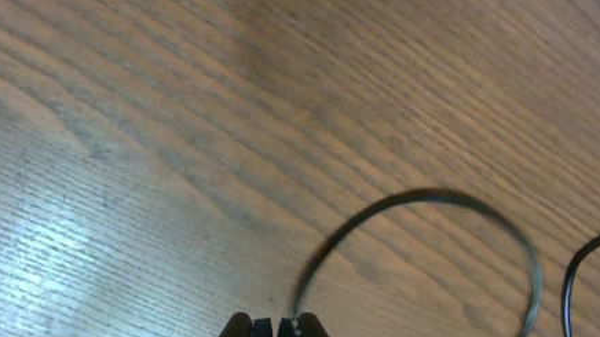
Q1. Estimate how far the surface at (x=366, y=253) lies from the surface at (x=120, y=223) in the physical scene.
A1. 13.8 cm

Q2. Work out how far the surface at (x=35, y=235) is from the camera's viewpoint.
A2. 21.5 cm

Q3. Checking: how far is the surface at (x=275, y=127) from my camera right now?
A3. 23.6 cm

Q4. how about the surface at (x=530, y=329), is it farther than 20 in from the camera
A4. no

